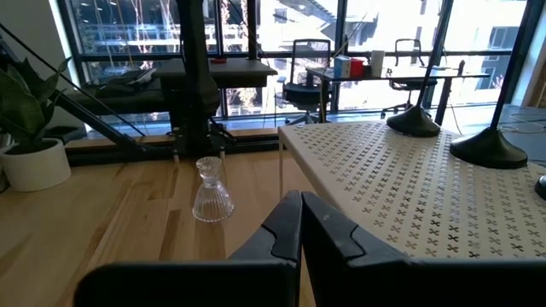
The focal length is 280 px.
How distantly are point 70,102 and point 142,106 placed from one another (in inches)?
17.13

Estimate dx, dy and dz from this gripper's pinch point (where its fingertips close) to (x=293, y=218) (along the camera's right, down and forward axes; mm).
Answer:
(-6, 0, -31)

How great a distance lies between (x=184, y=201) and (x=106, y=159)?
0.28 metres

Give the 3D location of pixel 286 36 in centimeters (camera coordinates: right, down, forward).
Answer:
(10.3, -144.5, 337.3)

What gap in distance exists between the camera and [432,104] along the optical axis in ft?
11.60

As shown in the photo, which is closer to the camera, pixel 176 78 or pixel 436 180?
pixel 436 180

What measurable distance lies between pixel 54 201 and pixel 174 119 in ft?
1.76

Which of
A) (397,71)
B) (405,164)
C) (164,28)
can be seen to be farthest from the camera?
(164,28)

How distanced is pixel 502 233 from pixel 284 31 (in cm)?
352.9

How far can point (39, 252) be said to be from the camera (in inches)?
14.99

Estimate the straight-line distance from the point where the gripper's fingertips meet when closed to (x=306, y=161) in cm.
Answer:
18.2

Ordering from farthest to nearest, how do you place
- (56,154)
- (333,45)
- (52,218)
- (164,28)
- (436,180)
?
1. (333,45)
2. (164,28)
3. (56,154)
4. (52,218)
5. (436,180)

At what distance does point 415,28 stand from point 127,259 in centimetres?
414.7

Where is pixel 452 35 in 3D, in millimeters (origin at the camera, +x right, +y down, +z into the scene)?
(2391, -1627, 3741)

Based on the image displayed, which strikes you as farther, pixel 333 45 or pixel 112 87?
pixel 333 45

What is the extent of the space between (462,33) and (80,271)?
477.1cm

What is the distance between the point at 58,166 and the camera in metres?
0.55

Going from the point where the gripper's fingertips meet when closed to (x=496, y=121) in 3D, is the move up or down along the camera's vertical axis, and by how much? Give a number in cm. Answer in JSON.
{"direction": "up", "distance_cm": 5.3}

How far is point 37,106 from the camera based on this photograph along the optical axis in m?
0.49

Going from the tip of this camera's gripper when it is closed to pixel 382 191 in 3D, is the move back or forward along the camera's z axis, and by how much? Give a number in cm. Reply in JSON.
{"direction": "forward", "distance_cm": 12.4}

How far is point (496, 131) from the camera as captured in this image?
0.29 metres

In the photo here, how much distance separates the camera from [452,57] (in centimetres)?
388.0

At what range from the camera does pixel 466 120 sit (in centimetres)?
371.8

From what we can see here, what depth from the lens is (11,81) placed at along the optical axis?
0.47m

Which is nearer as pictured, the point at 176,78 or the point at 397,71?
the point at 176,78

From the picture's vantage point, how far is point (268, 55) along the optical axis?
11.208 feet

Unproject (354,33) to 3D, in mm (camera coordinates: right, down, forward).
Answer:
(967, -1520, 3465)
